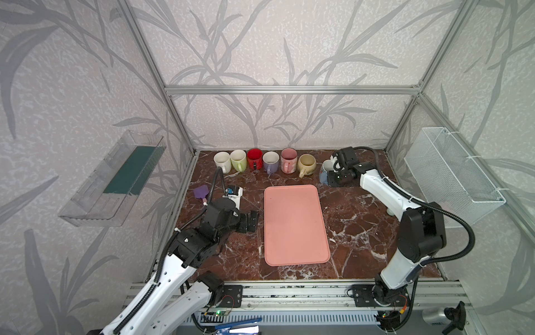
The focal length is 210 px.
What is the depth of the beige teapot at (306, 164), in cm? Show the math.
Edge pixels: (306, 153), (306, 175)
True size ≈ 11.5 cm
Size in pixels = 175 − 153 = 22 px
Depth = focal length × true size / size in pixels = 210 × 11.5 / 22 = 109.8 cm
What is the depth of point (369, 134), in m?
1.214
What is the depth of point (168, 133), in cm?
104.1
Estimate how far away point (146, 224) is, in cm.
87.5
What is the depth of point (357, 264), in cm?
83.5
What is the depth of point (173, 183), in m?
1.095
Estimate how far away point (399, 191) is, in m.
0.542
